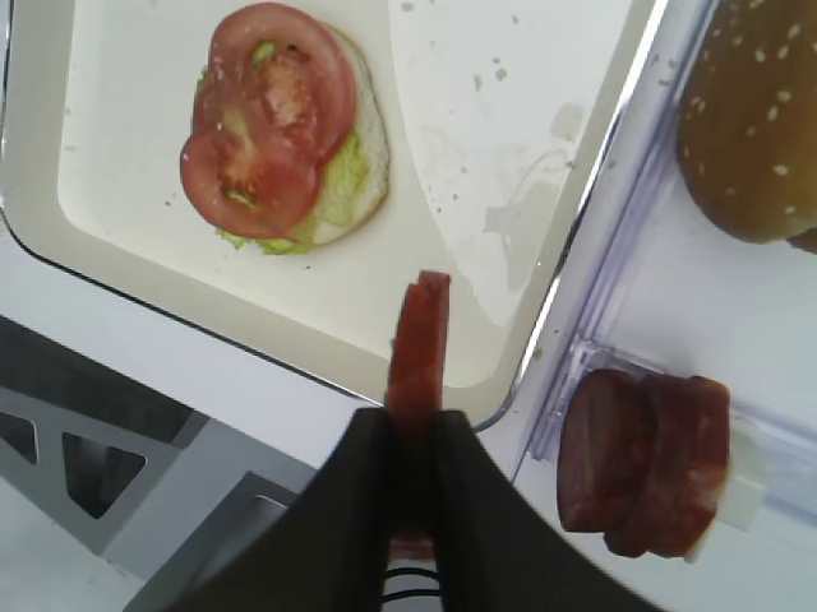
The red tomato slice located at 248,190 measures 3.7 centimetres across.
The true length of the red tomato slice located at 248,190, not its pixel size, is 5.6 centimetres.
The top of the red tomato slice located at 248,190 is 3.0 centimetres above the tabletop.
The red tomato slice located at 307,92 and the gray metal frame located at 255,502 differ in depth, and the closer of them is the red tomato slice.
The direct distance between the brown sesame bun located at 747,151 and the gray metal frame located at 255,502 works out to 46.6 centimetres.
